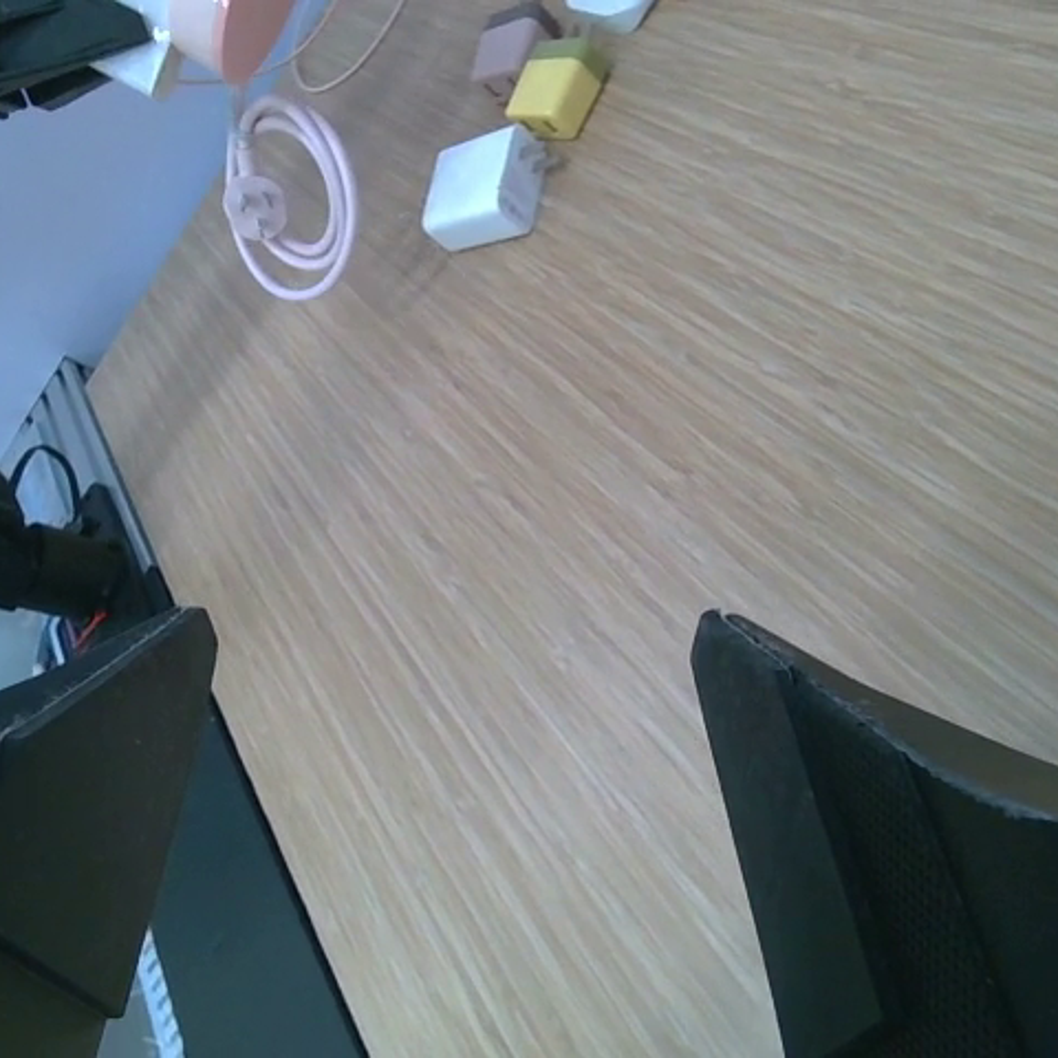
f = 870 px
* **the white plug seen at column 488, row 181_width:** 6.6cm
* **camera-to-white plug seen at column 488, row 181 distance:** 45.4cm
